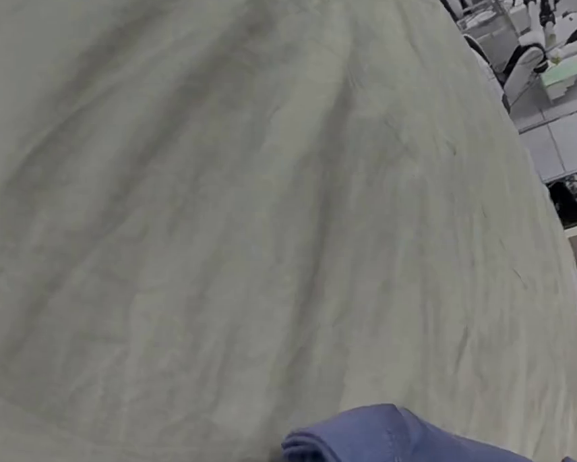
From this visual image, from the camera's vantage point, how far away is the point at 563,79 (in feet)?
9.53

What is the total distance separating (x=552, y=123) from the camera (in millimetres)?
2957

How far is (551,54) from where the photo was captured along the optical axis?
2.16 metres

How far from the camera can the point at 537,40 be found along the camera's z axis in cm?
220.2

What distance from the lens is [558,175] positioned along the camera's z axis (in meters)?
2.46

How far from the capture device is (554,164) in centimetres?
256.7

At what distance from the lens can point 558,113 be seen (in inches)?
116.98

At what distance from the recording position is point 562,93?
302.6 cm
